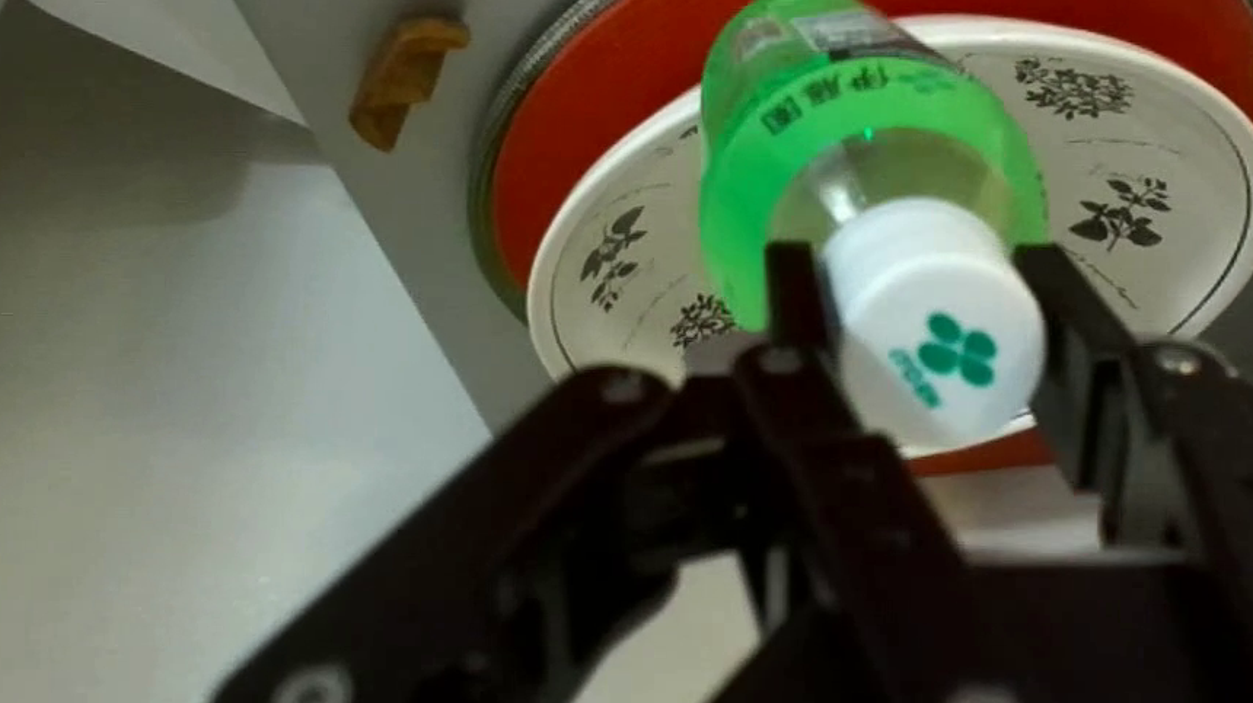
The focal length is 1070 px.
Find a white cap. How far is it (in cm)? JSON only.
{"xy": [940, 318], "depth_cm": 15.5}
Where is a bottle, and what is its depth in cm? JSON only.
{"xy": [870, 160], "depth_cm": 18.6}
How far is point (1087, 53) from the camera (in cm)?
36.7
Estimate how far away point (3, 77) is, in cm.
102.2
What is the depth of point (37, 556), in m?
0.760
